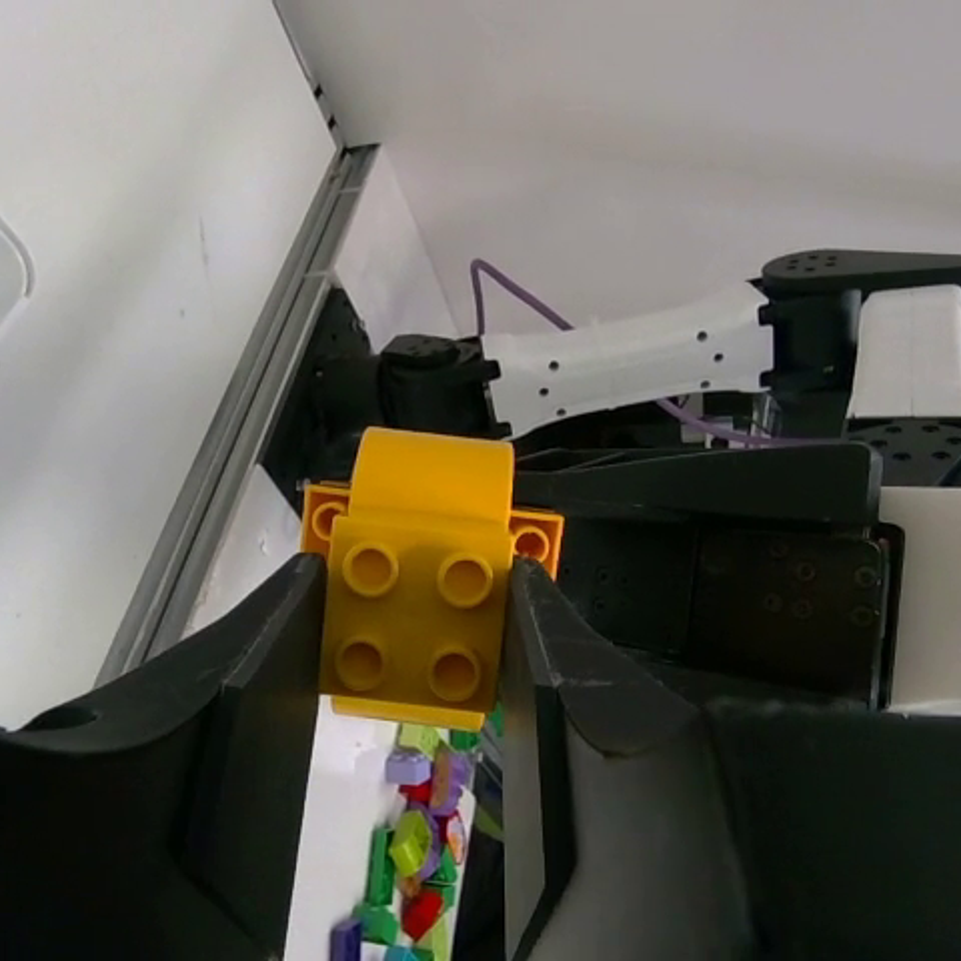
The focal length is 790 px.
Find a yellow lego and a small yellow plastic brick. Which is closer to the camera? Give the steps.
Yellow lego: at (421, 541), depth ≈ 13.9 cm
Small yellow plastic brick: at (413, 839), depth ≈ 71.6 cm
Compare the depths: 13.9 < 71.6
Closer: yellow lego
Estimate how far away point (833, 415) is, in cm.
53.1
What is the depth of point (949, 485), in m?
0.298
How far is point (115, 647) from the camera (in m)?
0.420
